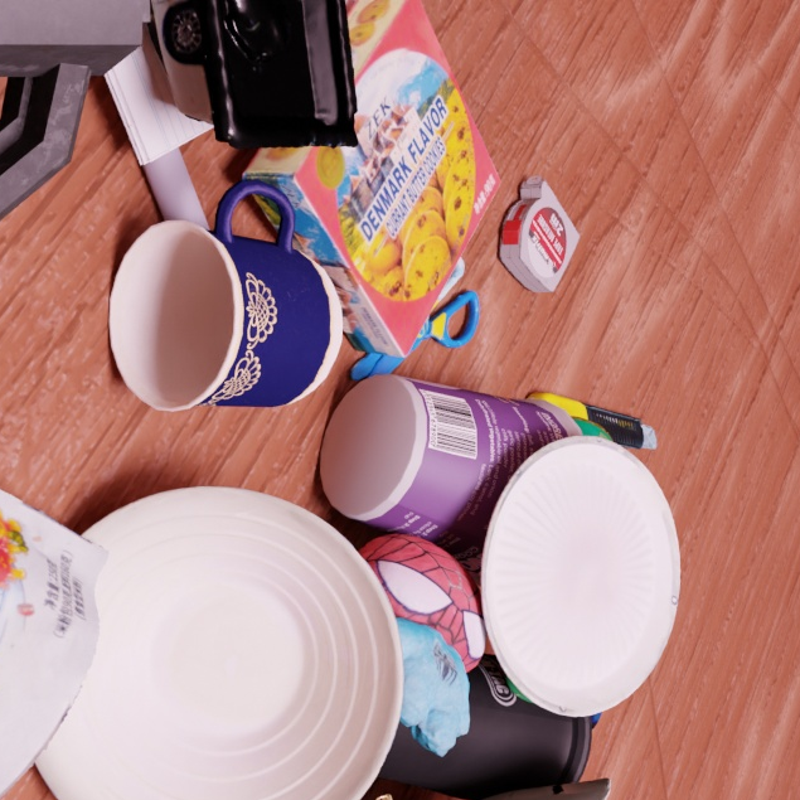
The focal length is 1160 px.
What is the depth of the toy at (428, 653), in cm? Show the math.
Edge pixels: (390, 534), (443, 757)
Physical size ≈ 11.9 cm
Size in pixels = √((443 - 390)² + (757 - 534)²) = 229 px
Distance = focal length × physical size / size in pixels = 1160 × 11.9 / 229 = 60.3 cm
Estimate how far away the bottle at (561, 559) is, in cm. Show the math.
Edge pixels: (568, 436), (568, 716)
Physical size ≈ 18.1 cm
Size in pixels = 716 - 436 = 280 px
Distance = focal length × physical size / size in pixels = 1160 × 18.1 / 280 = 75.0 cm
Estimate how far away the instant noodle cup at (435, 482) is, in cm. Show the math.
Edge pixels: (318, 481), (584, 433)
Physical size ≈ 15.9 cm
Size in pixels = √((584 - 318)² + (481 - 433)²) = 270 px
Distance = focal length × physical size / size in pixels = 1160 × 15.9 / 270 = 68.3 cm
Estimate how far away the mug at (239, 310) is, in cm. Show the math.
Edge pixels: (108, 311), (342, 310)
Physical size ≈ 11.2 cm
Size in pixels = √((342 - 108)² + (311 - 310)²) = 234 px
Distance = focal length × physical size / size in pixels = 1160 × 11.2 / 234 = 55.5 cm
